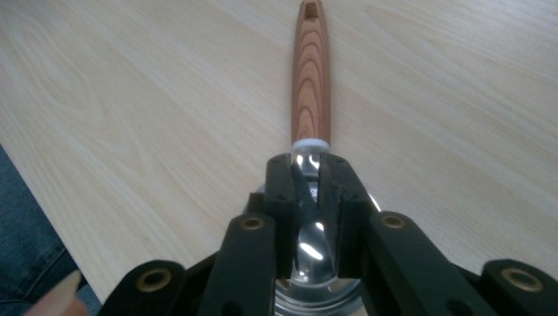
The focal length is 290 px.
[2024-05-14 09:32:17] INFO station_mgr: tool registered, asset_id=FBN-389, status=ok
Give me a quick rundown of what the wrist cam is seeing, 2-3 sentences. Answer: A black gripper reaches in from the bottom of the frame, over a shiny metal utensil with a brown wood-look handle. The utensil lies on a pale wood-grain table. At the lower left, someone's finger and a bit of blue denim are visible.
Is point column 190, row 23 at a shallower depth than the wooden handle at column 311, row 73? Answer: no
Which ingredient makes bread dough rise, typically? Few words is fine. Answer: Yeast, usually
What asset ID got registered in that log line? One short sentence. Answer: The registered asset ID is FBN-389.
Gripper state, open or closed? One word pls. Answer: Closed
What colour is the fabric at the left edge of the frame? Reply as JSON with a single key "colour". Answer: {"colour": "blue"}
